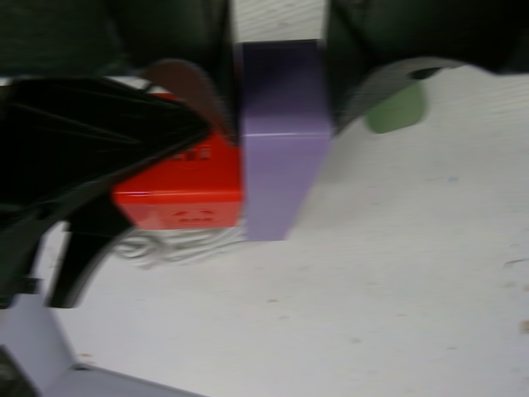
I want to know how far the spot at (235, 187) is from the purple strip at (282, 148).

0.041 m

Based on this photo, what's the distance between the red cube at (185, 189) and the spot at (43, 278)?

0.665 m

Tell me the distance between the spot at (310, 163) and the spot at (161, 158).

0.067 m

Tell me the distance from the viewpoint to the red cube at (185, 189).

0.145 m

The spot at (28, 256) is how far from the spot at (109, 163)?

0.078 m

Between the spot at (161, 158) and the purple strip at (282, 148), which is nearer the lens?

The purple strip at (282, 148)

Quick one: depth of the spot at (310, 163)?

0.123 m

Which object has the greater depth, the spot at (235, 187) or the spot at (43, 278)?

The spot at (43, 278)

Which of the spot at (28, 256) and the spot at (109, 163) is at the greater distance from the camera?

The spot at (28, 256)

